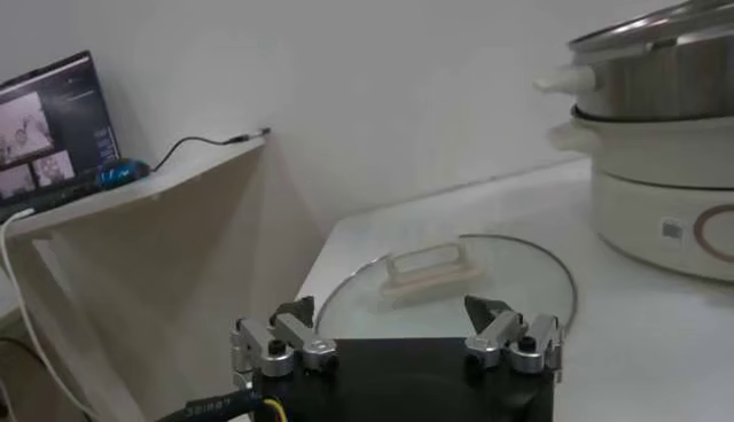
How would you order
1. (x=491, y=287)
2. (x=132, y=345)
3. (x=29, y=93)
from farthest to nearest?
(x=132, y=345)
(x=29, y=93)
(x=491, y=287)

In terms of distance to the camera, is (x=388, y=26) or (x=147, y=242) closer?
(x=388, y=26)

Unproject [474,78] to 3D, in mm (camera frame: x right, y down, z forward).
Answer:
(188, -240, 673)

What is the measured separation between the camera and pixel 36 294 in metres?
0.801

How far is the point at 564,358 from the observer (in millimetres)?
296

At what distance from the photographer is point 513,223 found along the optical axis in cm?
53.6

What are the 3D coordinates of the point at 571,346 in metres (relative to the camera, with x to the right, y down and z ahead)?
(0.165, 0.109, 0.304)

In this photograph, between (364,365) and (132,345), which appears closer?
(364,365)

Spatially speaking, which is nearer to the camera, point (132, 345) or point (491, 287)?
point (491, 287)

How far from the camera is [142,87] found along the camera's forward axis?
78.1 centimetres

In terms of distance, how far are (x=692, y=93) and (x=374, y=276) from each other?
36.9 cm

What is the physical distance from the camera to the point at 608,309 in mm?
328

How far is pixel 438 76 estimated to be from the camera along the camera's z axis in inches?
26.82

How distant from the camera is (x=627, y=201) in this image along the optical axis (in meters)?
0.352

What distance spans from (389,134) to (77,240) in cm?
83.9

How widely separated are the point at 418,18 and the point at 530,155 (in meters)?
0.319

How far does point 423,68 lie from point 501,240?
1.174 ft

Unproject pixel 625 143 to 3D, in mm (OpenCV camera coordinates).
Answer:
(226, -60, 329)

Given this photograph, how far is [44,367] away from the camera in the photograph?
3.255 ft

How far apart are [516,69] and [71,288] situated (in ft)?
3.969

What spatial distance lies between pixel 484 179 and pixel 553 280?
36.9cm

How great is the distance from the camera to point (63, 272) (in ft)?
3.268

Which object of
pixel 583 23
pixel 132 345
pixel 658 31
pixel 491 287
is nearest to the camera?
pixel 658 31
